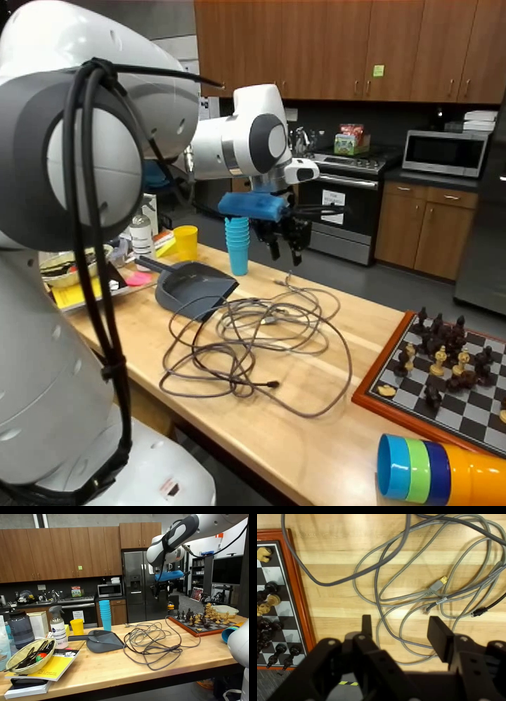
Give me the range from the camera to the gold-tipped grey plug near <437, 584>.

15.7 inches

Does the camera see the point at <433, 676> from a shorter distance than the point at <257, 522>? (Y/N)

Y

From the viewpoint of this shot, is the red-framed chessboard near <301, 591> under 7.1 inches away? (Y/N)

N

